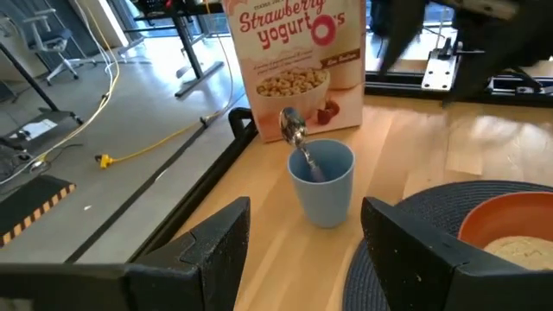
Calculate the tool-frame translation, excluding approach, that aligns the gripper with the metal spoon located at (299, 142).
right by 0.014m / down by 0.044m
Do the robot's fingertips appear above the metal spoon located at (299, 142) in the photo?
no
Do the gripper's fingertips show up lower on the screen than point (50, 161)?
yes
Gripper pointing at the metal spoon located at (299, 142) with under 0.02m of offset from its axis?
no
